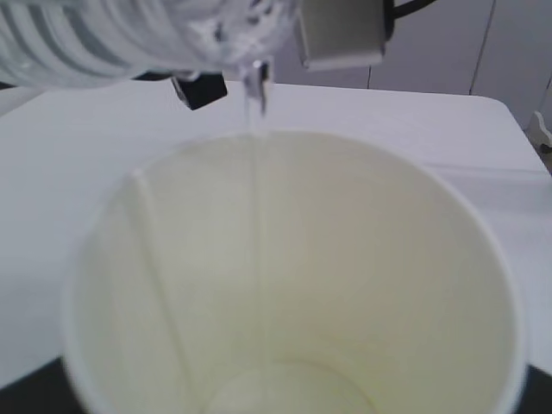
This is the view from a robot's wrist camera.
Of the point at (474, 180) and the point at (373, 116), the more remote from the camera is the point at (373, 116).
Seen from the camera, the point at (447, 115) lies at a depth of 49.9 cm.
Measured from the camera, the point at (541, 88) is 156.0 cm away.
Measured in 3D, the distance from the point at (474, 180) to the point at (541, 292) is 13.3 cm.
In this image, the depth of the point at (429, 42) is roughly 147.0 cm.
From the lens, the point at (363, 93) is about 55.5 cm away.
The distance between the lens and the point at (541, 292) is 26.8 cm.
